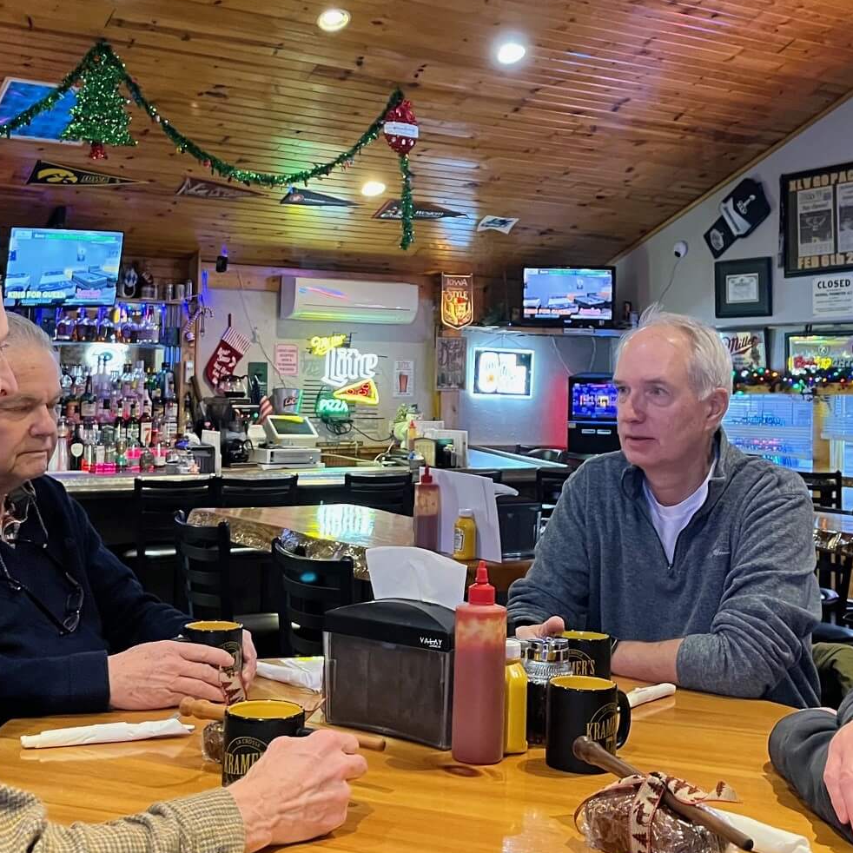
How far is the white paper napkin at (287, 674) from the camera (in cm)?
204.5
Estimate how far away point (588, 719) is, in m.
1.54
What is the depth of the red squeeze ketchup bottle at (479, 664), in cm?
156.5
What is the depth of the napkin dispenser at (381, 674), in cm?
165.7
